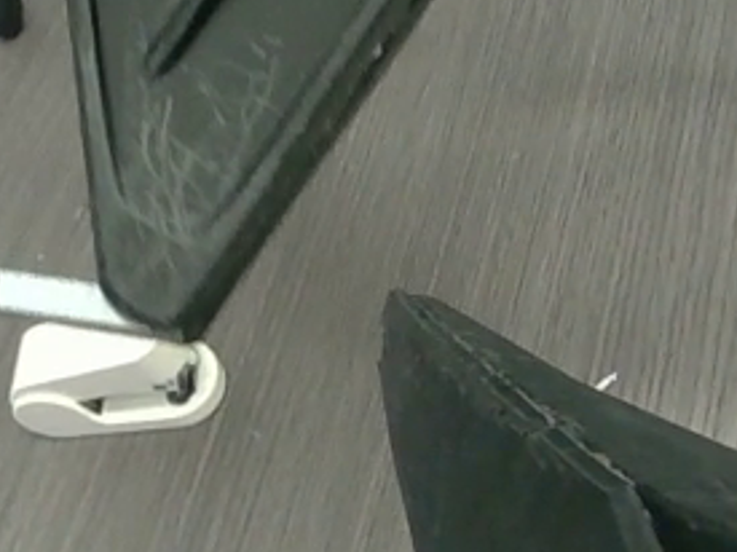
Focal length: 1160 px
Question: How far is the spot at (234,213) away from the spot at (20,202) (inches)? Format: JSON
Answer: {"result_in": 12.2}

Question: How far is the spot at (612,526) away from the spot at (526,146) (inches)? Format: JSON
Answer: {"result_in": 11.9}

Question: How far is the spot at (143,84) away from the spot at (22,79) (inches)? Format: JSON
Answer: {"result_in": 13.8}

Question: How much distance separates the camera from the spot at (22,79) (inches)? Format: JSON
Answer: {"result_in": 19.0}

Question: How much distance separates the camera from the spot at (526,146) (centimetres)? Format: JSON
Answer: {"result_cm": 38.6}

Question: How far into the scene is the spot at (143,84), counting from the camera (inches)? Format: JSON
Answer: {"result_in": 6.3}

